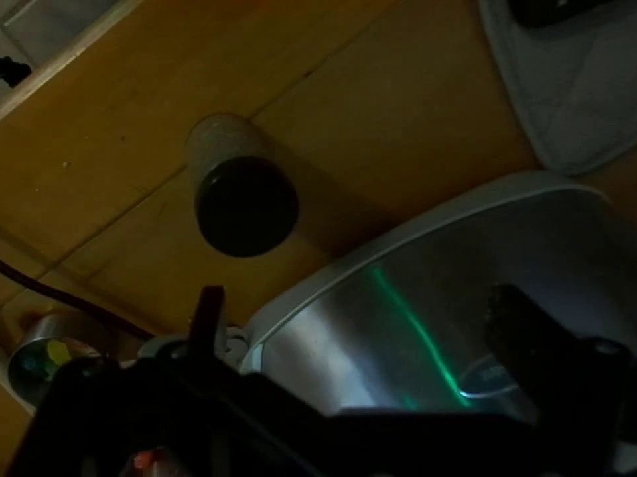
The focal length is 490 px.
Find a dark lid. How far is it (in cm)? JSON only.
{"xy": [246, 205], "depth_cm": 20.8}
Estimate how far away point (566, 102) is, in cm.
30.4
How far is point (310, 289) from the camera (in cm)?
31.2
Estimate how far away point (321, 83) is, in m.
0.281
